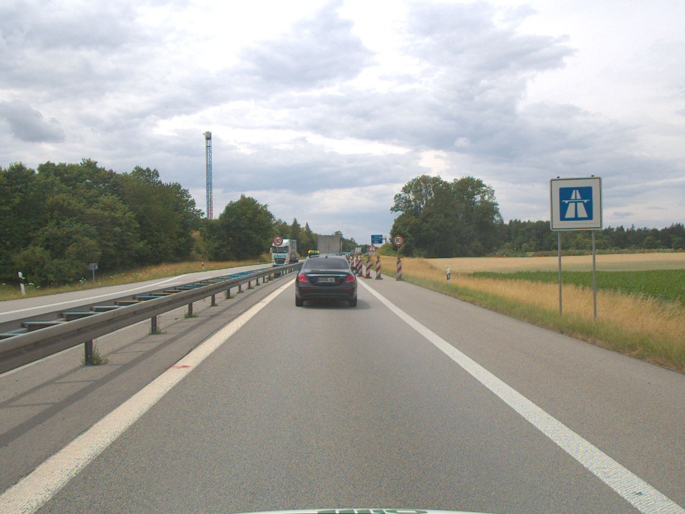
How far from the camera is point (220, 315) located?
55.8 feet

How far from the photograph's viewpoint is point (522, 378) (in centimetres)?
849

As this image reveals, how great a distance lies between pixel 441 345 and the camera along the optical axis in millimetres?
11672

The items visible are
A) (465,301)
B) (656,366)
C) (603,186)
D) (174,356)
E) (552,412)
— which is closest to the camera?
(552,412)

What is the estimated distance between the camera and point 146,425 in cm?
593

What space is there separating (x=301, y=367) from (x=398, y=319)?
740 centimetres

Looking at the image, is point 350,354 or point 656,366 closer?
point 656,366

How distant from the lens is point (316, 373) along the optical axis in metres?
8.87

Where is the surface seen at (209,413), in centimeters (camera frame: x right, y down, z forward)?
(-125, 140, 649)

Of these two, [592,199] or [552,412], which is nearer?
[552,412]

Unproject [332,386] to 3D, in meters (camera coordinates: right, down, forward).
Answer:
(-0.12, 1.40, 7.86)

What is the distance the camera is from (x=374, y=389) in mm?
7792

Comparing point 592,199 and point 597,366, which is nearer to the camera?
point 597,366

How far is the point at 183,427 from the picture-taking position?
5999 mm

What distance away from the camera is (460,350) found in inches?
433

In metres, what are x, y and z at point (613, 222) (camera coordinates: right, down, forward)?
(6.75, -0.81, 17.29)

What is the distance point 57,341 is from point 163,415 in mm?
1999

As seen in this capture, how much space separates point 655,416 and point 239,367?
504 cm

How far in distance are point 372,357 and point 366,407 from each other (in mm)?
3330

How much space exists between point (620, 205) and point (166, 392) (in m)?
12.5

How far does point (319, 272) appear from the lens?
19102 millimetres

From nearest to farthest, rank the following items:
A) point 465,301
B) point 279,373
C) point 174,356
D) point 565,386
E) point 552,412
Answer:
point 552,412 < point 565,386 < point 279,373 < point 174,356 < point 465,301

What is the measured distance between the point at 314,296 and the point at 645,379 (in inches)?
451
